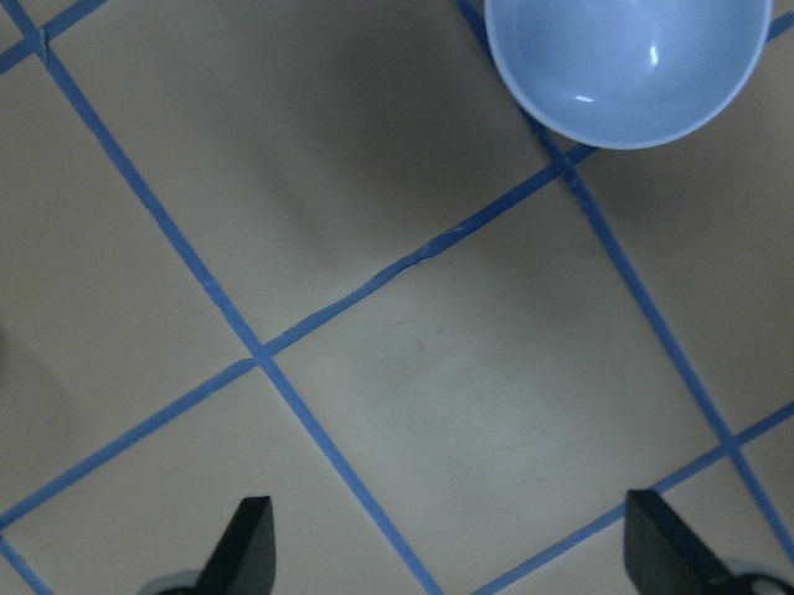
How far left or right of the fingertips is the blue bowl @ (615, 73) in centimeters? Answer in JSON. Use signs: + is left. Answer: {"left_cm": -11.3}
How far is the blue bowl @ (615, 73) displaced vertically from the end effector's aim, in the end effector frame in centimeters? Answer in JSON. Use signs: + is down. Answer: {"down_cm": -17.0}
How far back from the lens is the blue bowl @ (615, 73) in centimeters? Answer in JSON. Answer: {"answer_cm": 34.0}
